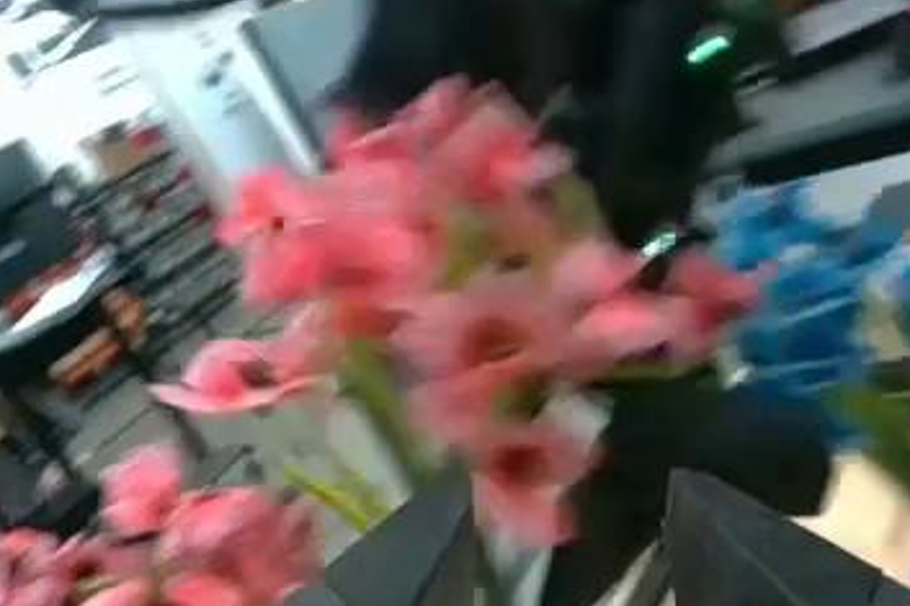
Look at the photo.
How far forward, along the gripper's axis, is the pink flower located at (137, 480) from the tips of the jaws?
5 in
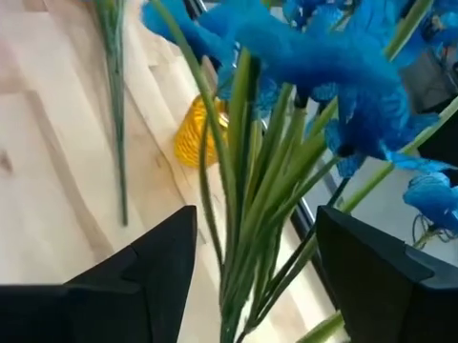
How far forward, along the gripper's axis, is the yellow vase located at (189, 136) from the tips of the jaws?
9 in
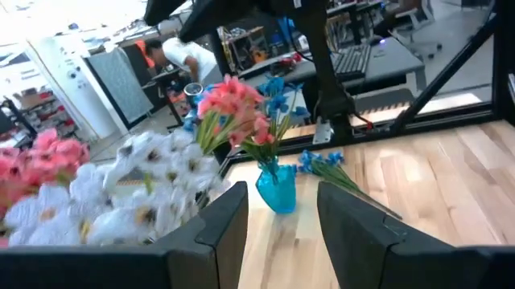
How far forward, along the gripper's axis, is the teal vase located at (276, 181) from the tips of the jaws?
15 in
